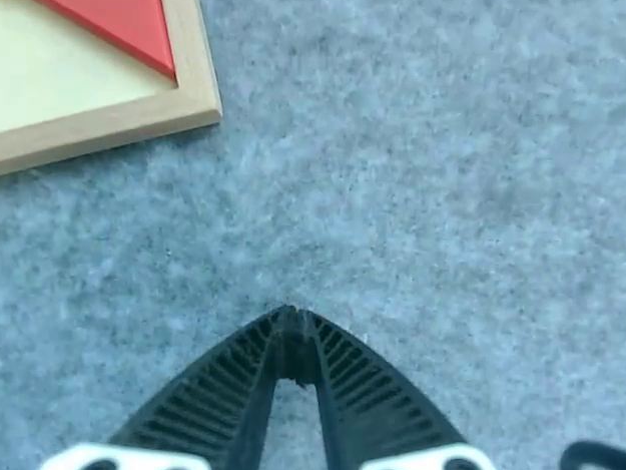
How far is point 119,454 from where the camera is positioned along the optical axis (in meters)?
0.07

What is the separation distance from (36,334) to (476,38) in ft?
0.53

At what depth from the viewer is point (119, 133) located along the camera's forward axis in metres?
0.14

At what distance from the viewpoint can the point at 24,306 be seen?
0.454 feet

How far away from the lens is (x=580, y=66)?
138 millimetres

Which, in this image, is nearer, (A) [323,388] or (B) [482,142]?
(A) [323,388]

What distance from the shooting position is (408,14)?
14.4 cm

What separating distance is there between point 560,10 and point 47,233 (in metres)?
0.17

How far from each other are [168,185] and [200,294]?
0.04 metres

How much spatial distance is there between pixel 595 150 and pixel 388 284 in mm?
75

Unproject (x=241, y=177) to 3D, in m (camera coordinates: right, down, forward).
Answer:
(-0.022, -0.018, 0.140)

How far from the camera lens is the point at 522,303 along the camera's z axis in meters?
0.13

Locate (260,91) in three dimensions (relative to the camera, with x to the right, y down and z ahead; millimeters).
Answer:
(-16, -45, 144)

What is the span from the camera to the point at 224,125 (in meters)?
0.14

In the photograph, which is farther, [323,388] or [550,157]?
[550,157]

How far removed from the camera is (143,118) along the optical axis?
13.6cm

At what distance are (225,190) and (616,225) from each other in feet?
0.39

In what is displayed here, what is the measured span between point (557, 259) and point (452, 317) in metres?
0.04

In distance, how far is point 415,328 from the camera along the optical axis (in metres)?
0.13

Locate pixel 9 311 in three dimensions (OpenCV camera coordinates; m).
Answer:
(-0.091, 0.023, 0.138)
